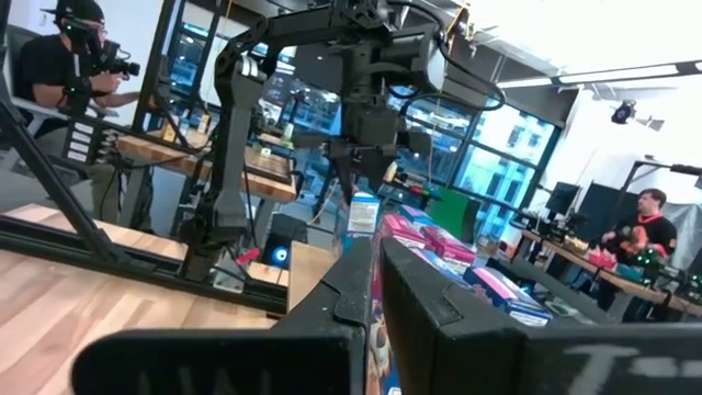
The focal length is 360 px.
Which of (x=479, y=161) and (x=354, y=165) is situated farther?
(x=479, y=161)

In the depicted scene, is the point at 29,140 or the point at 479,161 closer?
the point at 29,140

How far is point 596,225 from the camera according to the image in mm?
3589

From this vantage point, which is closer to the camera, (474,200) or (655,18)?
(655,18)

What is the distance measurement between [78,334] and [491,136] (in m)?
5.020

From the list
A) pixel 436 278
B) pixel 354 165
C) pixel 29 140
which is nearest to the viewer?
pixel 436 278

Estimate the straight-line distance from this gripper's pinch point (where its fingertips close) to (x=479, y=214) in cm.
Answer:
514.9

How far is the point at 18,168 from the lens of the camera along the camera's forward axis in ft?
5.999

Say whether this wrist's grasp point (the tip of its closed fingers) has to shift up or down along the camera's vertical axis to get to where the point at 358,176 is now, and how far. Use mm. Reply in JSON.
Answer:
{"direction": "up", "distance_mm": 43}

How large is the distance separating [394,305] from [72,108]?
6.723ft

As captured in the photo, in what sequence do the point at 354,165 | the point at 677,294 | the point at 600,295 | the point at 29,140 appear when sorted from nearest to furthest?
1. the point at 354,165
2. the point at 29,140
3. the point at 677,294
4. the point at 600,295

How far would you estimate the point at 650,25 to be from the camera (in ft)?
10.479

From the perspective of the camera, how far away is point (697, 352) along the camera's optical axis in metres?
0.035

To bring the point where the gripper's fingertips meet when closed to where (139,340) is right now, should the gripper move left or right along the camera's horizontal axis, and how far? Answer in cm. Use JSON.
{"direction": "left", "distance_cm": 3.1}

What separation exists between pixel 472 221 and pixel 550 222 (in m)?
1.416

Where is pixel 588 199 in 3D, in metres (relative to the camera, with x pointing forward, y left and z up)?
(3.748, -2.555, -0.062)

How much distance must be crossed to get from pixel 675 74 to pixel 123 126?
15.117 feet

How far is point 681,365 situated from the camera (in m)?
0.034

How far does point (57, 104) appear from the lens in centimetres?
164.5

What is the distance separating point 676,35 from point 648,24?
267 millimetres

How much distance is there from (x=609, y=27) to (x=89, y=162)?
4.391 metres

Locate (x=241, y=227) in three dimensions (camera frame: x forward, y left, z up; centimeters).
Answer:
(61.1, 18.4, -5.9)

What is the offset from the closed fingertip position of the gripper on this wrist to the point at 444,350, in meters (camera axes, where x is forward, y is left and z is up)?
(-0.055, -0.004, -0.006)

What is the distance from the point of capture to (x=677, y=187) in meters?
3.260

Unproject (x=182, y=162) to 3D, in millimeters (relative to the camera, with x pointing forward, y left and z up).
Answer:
(1511, 710, 130)

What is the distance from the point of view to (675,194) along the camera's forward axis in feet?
10.695

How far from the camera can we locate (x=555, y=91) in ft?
15.587
